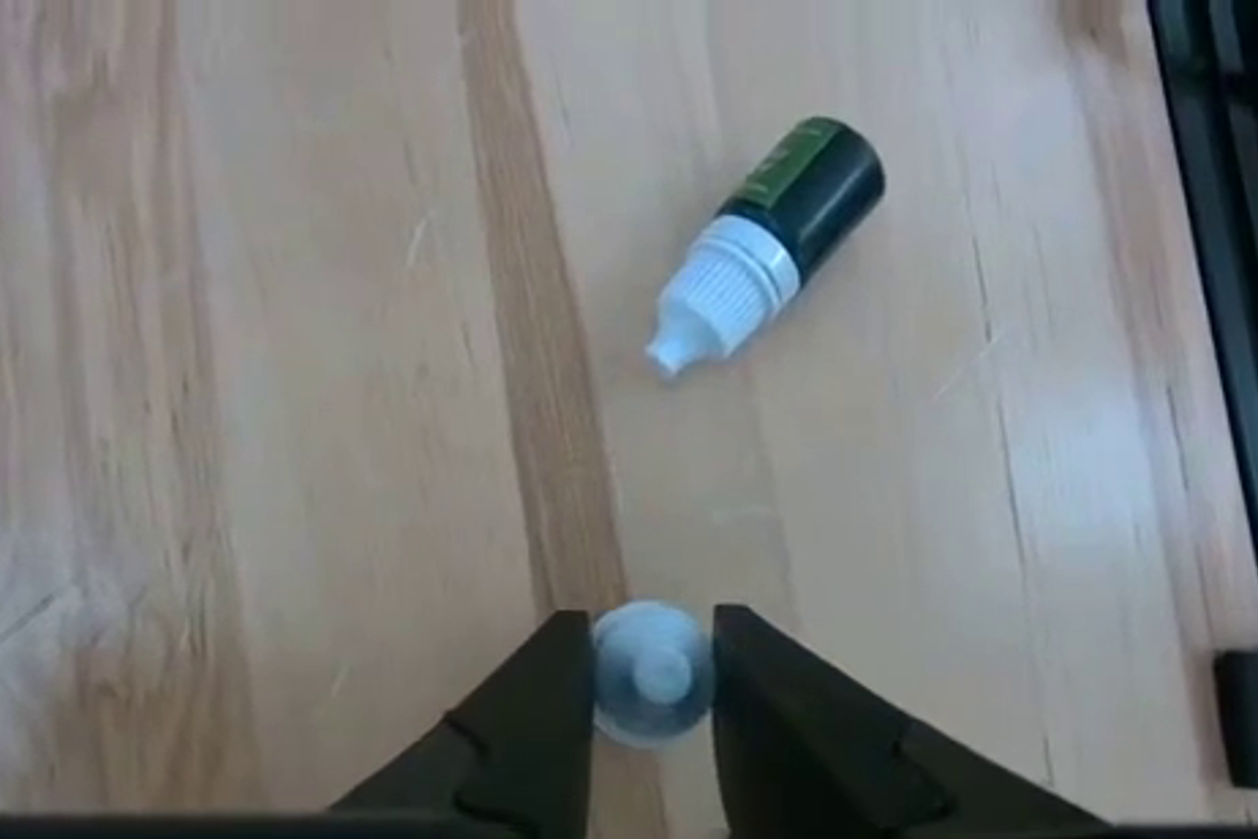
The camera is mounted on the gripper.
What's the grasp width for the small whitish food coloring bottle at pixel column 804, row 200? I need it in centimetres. About 1.7 centimetres
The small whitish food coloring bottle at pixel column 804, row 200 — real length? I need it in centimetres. About 4.9 centimetres
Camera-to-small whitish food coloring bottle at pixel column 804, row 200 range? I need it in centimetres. About 13.6 centimetres
